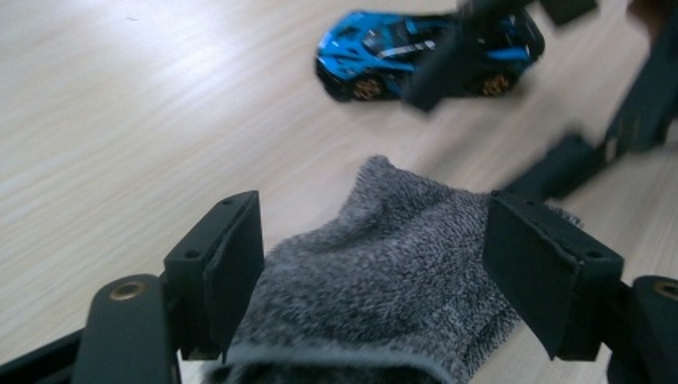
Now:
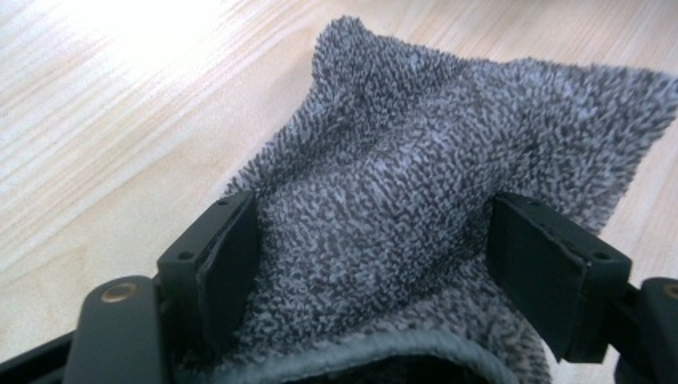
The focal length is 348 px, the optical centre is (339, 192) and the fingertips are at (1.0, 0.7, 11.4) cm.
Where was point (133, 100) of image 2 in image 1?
[212, 178]
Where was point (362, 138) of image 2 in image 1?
[382, 234]
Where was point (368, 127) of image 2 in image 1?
[387, 227]
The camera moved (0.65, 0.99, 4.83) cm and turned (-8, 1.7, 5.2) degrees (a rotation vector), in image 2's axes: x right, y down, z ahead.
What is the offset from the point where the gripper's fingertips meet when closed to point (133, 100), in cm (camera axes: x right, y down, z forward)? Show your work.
Same point in image 1: (212, 178)
Lens distortion: small
Corrected for the turn = (212, 178) rotated by (8, -1.7, -5.2) degrees = (195, 141)
Shift in x = 195 - 133 = 62 px
Pixels from centre = 195 - 339 = -144 px
Depth = (focal length × move right - pixels from centre × move ahead) / shift = (348 × 0.65 - (-144) × 4.83) / 62 = (226.2 - (-695.52)) / 62 = 921.72 / 62 = 14.9 cm
Right of the camera = (x - centre x) × depth / focal length = (133 - 339) × 14.9 / 348 = -8.8 cm
Down from the camera = (y - centre y) × depth / focal length = (100 - 192) × 14.9 / 348 = -3.9 cm
Offset = (right, down, depth) - fingertips = (-8.8, -3.9, 14.9) - (1.0, 0.7, 11.4) = (-9.8, -4.6, 3.5) cm
Between the fingers? no
